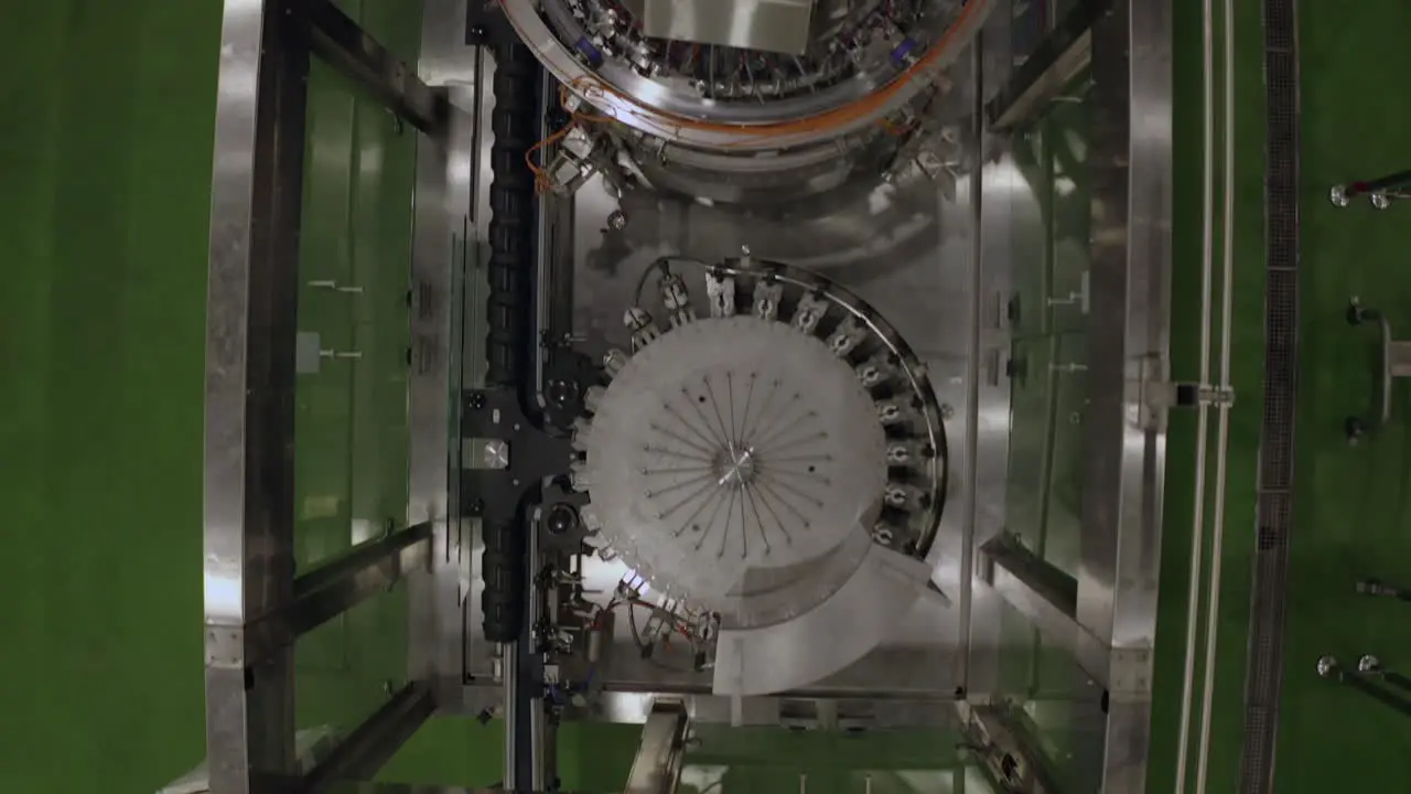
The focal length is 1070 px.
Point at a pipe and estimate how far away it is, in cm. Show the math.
Position in the image: (509, 308)
Edge pixels: (504, 642), (509, 31)
Apparent size = sqrt((509 - 504)**2 + (642 - 31)**2) = 611 px
True size ~ 143.9 cm
Depth = focal length * true size / apparent size = 1070 * 143.9 / 611 = 252.0 cm
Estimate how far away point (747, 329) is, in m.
2.430
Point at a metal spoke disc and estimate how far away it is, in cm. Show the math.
Position in the image: (732, 458)
Edge pixels: (598, 514), (871, 401)
Apparent size = sqrt((871 - 598)**2 + (514 - 401)**2) = 295 px
True size ~ 65.5 cm
Depth = focal length * true size / apparent size = 1070 * 65.5 / 295 = 237.6 cm
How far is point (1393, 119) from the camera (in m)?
2.587
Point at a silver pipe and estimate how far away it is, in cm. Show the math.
Position in the image: (973, 381)
Edge pixels: (968, 691), (979, 35)
Apparent size = sqrt((979 - 968)**2 + (691 - 35)**2) = 656 px
True size ~ 170.0 cm
Depth = focal length * true size / apparent size = 1070 * 170.0 / 656 = 277.3 cm
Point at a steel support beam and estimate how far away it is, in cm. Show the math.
Position in the image: (322, 598)
Edge pixels: (209, 663), (429, 533)
Apparent size = sqrt((429 - 209)**2 + (663 - 533)**2) = 256 px
True size ~ 52.8 cm
Depth = focal length * true size / apparent size = 1070 * 52.8 / 256 = 220.7 cm
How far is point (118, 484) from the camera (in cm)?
281.0
